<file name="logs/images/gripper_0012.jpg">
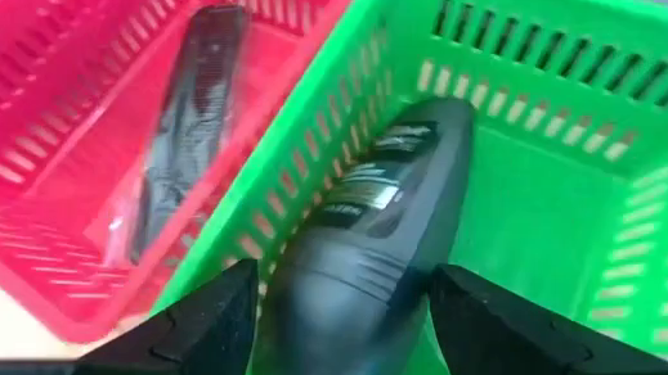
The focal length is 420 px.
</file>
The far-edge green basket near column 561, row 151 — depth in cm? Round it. Maybe 16 centimeters.
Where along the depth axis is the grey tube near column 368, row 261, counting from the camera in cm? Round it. Close to 10 centimeters.
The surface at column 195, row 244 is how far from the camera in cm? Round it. It's roughly 10 centimeters from the lens.
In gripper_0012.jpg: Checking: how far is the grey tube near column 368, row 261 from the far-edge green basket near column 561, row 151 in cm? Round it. approx 10 centimeters
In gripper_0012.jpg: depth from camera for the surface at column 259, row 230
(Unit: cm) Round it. I'd estimate 12 centimeters.
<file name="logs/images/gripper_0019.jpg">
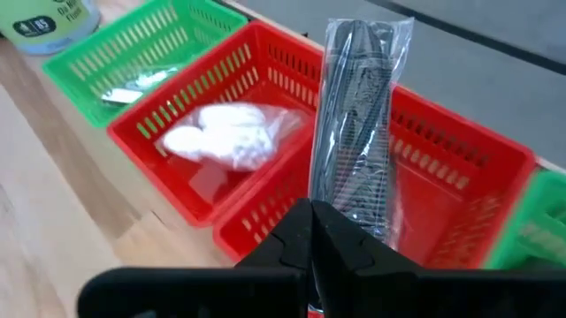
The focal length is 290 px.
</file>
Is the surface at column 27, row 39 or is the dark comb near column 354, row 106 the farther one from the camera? The surface at column 27, row 39, it's more distant.
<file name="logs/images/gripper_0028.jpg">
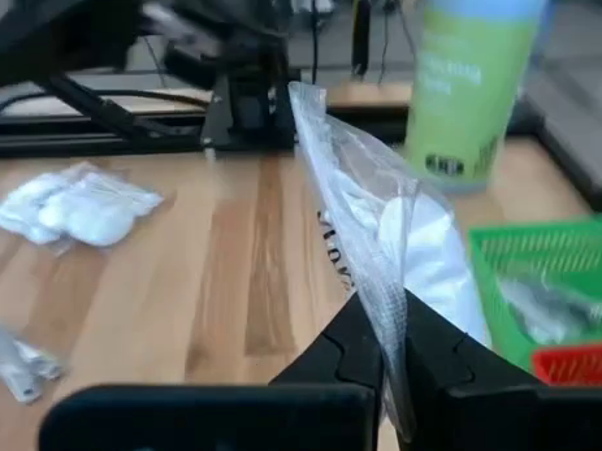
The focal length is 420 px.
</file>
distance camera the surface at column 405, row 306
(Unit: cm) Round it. 9 centimeters or so.
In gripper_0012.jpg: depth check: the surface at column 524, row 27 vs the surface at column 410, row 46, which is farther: Looks like the surface at column 410, row 46.
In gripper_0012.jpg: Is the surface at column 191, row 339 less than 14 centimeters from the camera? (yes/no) yes
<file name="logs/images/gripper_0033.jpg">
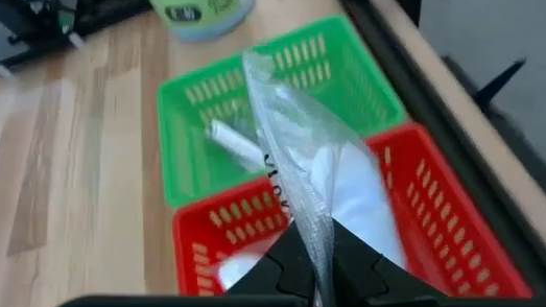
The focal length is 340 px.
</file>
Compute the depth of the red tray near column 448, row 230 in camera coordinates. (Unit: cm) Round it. 18 centimeters, roughly.
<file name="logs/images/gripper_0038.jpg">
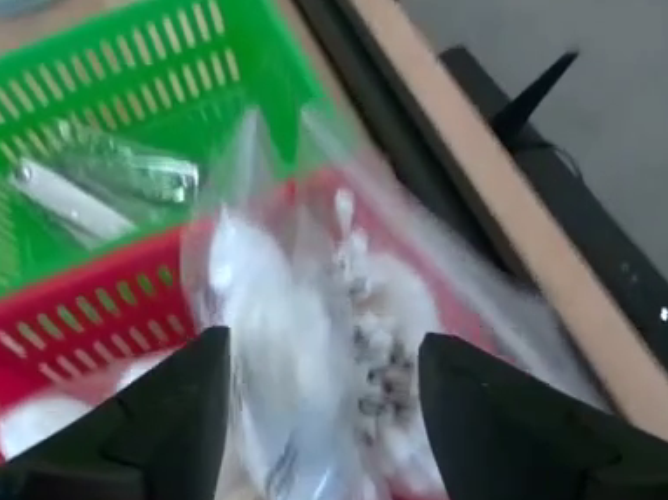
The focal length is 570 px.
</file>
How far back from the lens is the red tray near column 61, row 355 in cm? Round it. About 19 centimeters from the camera.
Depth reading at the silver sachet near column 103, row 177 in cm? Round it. It's about 24 centimeters away.
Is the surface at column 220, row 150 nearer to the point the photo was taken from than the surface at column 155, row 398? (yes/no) no
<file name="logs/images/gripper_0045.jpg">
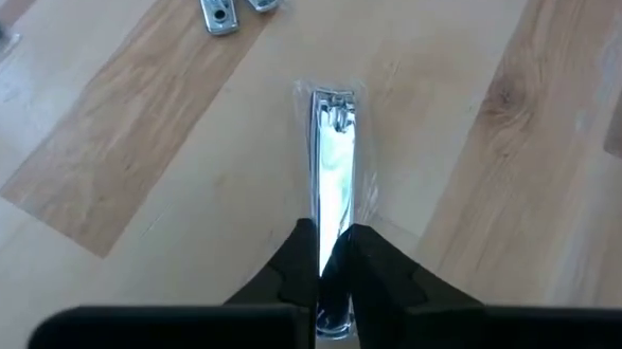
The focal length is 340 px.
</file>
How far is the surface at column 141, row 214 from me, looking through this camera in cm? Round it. Maybe 11 centimeters.
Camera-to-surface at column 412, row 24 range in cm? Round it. I'd say 13 centimeters.
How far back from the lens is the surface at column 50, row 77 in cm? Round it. Maybe 12 centimeters.
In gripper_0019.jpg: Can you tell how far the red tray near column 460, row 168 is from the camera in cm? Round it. 19 centimeters.
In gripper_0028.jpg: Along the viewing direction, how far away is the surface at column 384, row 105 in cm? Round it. 57 centimeters, roughly.
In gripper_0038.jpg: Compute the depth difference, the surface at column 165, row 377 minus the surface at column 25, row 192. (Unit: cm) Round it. Approximately -16 centimeters.
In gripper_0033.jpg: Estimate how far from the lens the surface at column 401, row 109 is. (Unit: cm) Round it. I'd estimate 20 centimeters.
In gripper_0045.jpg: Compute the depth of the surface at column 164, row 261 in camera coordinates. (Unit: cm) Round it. Maybe 10 centimeters.
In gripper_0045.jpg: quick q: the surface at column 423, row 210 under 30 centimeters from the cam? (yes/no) yes
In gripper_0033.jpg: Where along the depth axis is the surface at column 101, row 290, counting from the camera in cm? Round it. The depth is 25 centimeters.
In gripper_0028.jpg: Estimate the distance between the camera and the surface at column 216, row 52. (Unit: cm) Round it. Roughly 23 centimeters.
